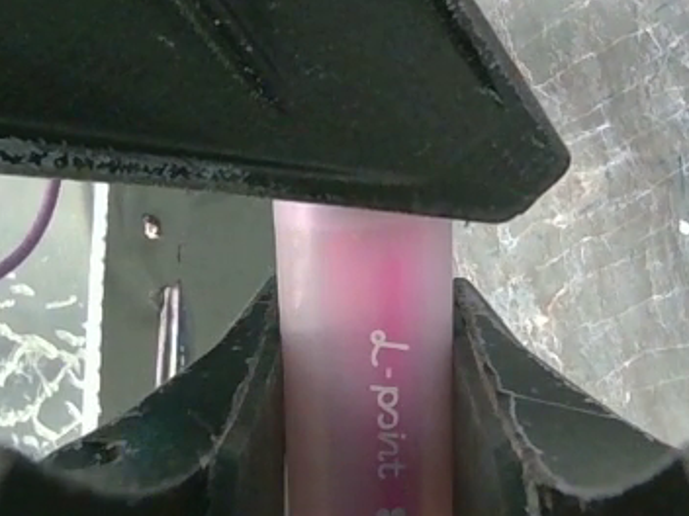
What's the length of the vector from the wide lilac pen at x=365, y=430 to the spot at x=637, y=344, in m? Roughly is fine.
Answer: Approximately 0.19 metres.
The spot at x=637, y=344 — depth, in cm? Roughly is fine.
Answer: 28 centimetres.
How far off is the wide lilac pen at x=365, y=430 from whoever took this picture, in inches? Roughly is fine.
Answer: Depth: 4 inches.
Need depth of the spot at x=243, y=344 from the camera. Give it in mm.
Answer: About 110 millimetres.
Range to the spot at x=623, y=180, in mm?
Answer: The spot at x=623, y=180 sits about 282 millimetres away.
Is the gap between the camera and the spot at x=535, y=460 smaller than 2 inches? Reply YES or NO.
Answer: NO.
